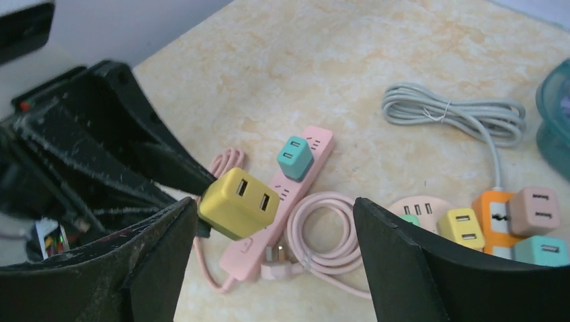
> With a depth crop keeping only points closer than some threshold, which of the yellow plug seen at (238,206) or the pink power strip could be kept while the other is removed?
the yellow plug
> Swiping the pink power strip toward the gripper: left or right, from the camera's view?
right
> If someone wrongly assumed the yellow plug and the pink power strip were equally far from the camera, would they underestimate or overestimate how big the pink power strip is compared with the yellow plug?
underestimate
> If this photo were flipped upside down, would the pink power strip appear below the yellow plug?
no
